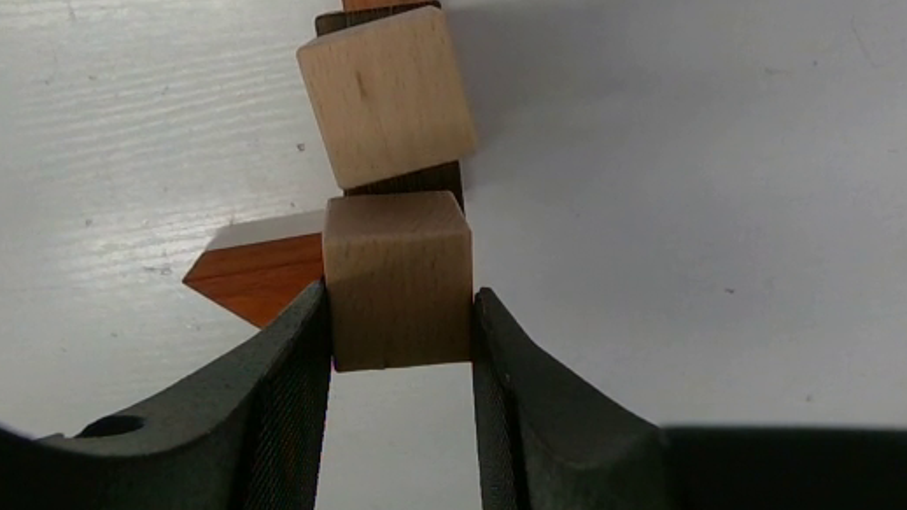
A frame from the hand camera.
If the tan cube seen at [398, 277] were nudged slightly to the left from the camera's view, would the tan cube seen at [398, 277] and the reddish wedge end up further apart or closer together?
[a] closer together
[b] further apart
a
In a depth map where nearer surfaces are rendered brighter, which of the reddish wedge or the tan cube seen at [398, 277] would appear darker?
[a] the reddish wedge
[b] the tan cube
a
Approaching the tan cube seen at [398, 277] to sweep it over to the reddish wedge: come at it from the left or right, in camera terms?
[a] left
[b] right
b
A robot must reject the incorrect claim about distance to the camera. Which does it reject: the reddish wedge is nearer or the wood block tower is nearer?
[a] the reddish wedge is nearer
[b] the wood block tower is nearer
a
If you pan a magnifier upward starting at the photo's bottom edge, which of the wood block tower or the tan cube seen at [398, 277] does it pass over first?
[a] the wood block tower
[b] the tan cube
b
